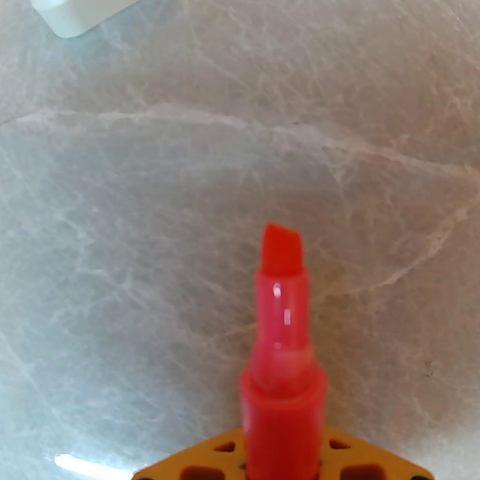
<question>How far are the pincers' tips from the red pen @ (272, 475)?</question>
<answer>around 1.3 in</answer>
